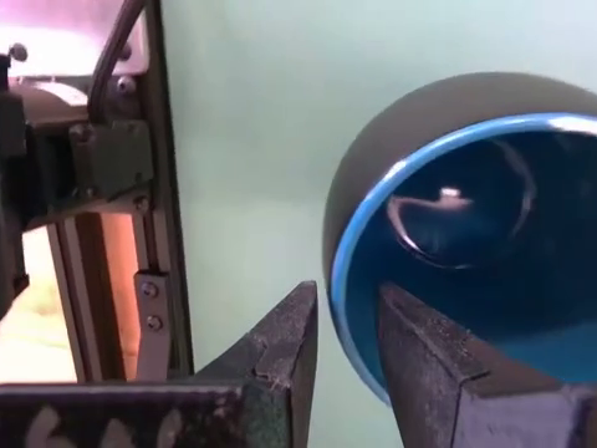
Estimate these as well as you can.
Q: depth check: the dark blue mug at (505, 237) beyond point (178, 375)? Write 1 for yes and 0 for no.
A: 0
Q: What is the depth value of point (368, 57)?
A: approx. 17.3 cm
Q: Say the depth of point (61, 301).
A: approx. 23.0 cm
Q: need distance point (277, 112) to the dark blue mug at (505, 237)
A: approx. 11.4 cm
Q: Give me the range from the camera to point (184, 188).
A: approx. 21.0 cm
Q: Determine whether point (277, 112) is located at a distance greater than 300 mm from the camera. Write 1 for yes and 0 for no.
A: 0
